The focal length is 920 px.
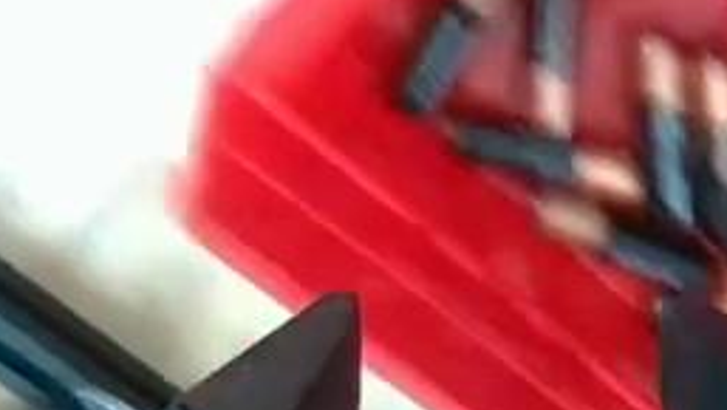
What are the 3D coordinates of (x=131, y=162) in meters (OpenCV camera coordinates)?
(-0.064, -0.012, 0.257)

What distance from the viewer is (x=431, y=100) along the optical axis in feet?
0.747

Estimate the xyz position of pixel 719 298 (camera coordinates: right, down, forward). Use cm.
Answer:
(9.6, 2.5, 24.3)

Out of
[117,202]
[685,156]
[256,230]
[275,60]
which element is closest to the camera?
[256,230]

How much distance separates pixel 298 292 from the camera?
6.13 inches

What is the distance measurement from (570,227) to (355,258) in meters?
0.083

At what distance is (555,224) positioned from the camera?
236 millimetres

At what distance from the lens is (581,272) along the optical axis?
0.244m

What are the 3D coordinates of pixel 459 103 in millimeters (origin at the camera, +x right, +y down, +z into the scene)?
(25, -26, 236)

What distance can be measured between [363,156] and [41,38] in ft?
0.332

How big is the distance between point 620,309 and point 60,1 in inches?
6.66

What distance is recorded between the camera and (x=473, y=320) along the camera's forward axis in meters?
0.187

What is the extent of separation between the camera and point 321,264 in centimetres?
16.5

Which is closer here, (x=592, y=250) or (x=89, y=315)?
(x=592, y=250)

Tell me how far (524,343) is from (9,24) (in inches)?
6.19

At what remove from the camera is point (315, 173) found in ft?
0.608

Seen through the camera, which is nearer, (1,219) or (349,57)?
(349,57)

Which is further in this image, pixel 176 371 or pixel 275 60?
pixel 176 371

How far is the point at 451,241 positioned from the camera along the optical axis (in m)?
0.205

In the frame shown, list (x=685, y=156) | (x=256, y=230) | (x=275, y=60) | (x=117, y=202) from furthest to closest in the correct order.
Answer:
(x=117, y=202), (x=685, y=156), (x=275, y=60), (x=256, y=230)

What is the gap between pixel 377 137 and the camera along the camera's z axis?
0.214 m

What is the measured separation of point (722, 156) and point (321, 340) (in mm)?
166

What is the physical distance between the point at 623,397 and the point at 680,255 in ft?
0.158
